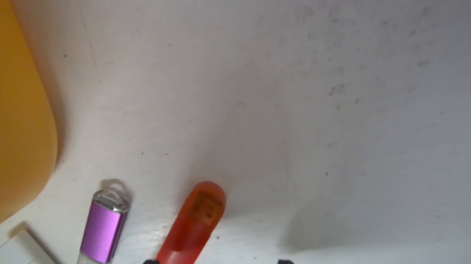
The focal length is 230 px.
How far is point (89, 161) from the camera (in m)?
0.108
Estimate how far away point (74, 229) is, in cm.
12.1
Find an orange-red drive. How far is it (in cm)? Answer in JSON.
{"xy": [203, 207], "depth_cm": 9.8}
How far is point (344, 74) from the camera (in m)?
0.082
